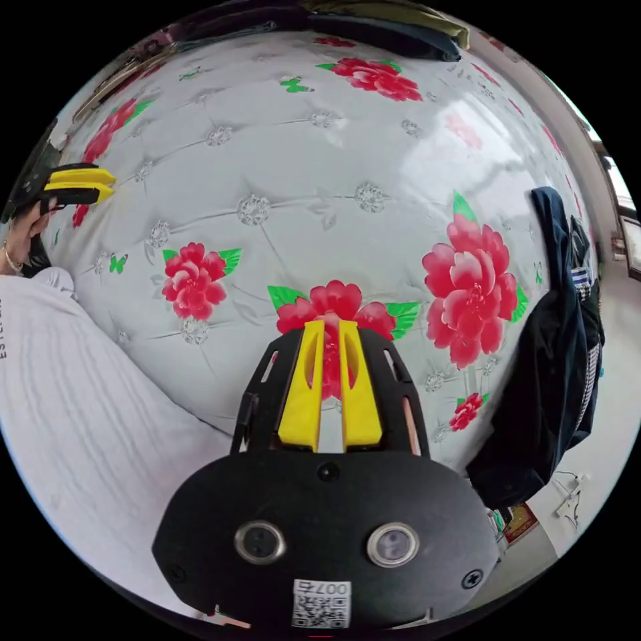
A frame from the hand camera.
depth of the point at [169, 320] 6.5 inches.
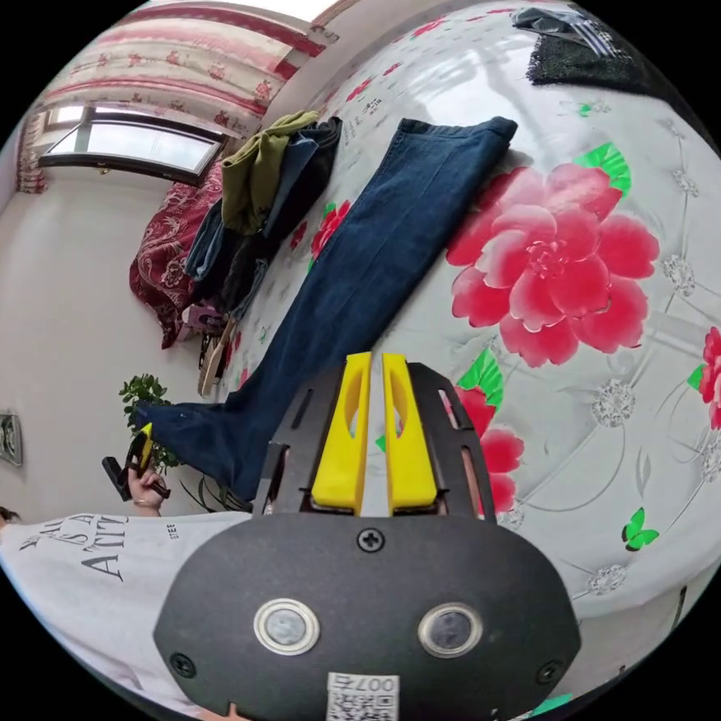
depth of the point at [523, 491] 5.3 inches.
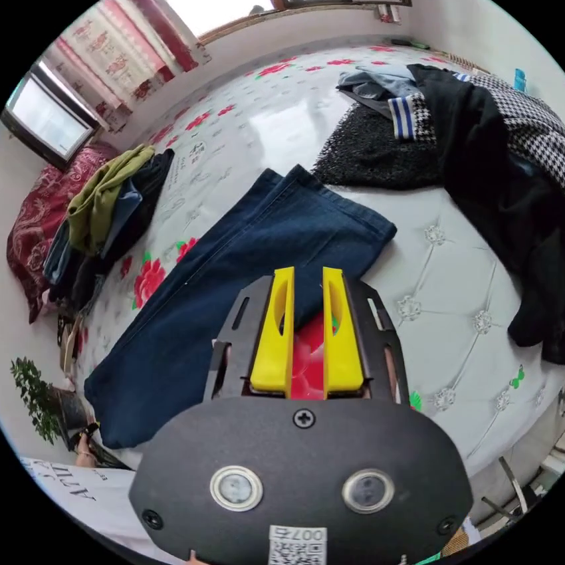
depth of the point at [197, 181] 16.9 inches.
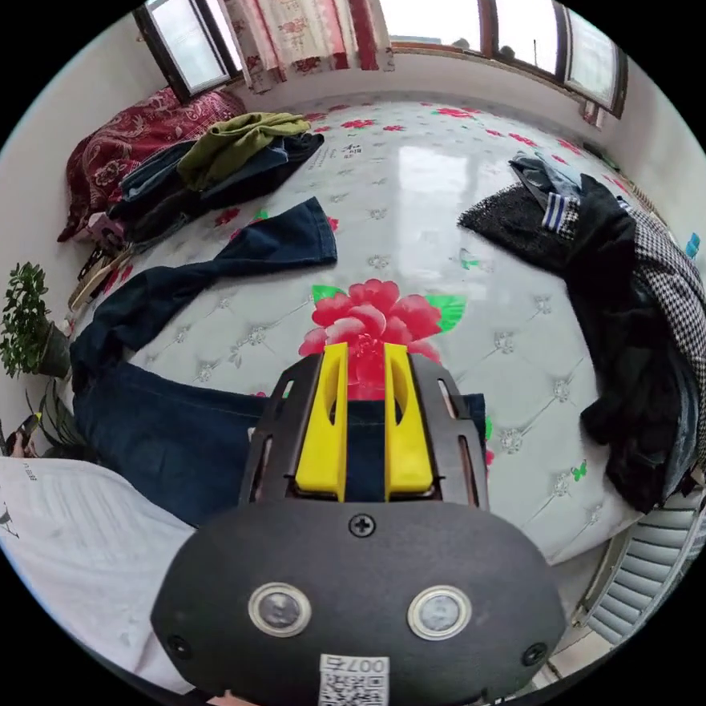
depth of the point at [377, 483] 9.4 inches.
